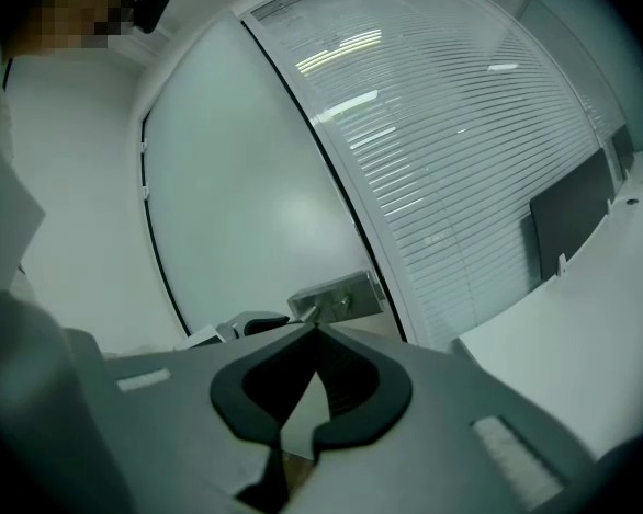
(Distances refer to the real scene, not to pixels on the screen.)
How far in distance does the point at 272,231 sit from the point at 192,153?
47.2 centimetres

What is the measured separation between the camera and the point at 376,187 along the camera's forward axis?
354 mm

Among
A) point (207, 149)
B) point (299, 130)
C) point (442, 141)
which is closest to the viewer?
point (442, 141)

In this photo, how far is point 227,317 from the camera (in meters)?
0.535

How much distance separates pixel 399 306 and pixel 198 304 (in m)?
0.712

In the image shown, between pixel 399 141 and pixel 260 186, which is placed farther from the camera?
pixel 260 186

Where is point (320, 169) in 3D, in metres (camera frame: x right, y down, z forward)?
(-0.001, -0.220, 0.382)

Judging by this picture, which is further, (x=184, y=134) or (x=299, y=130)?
(x=184, y=134)

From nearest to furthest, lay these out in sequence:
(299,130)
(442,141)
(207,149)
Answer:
(442,141)
(299,130)
(207,149)

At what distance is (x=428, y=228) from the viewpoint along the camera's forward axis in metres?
0.346

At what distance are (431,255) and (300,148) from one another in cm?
42.8

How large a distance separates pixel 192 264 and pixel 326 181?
22.49 inches

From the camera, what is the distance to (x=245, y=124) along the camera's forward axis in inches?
15.59

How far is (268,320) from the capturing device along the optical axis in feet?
0.877

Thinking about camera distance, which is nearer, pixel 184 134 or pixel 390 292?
pixel 390 292

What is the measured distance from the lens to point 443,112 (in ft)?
0.902

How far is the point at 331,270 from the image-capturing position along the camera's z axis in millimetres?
421

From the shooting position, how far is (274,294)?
1.551 feet

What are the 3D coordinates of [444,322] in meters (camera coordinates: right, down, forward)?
(0.325, 0.179, 0.370)

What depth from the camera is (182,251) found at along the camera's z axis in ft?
1.769

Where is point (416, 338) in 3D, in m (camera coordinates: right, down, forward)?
(0.240, 0.209, 0.371)

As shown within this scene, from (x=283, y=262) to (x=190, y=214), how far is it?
41.7 cm

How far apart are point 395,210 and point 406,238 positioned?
6.8cm
